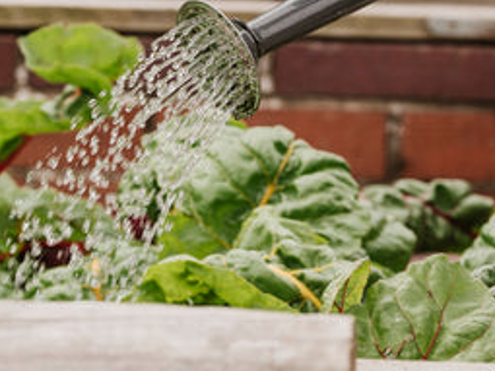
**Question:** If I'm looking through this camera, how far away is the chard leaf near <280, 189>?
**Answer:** About 137 centimetres.

